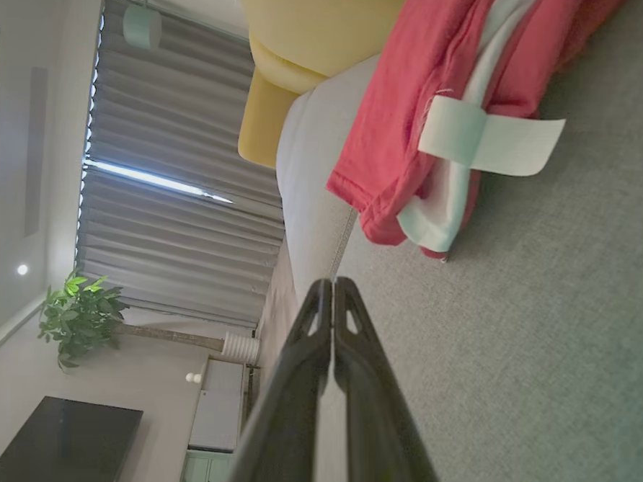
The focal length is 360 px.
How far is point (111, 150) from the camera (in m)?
3.37
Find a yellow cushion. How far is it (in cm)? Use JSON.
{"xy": [269, 100], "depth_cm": 257.1}
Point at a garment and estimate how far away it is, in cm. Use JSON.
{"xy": [427, 62], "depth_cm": 17.2}
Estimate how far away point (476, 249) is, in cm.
19.0
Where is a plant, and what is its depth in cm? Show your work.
Position in the image: (81, 309)
Endpoints: (69, 367), (90, 284)
Span in pixels = sqrt((90 - 69)^2 + (367 - 284)^2) = 86 px
Physical span ≈ 73.6 cm
Distance from the camera = focal length * physical span / span in pixels = 360 * 73.6 / 86 = 308.1 cm
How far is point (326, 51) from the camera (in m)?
0.97
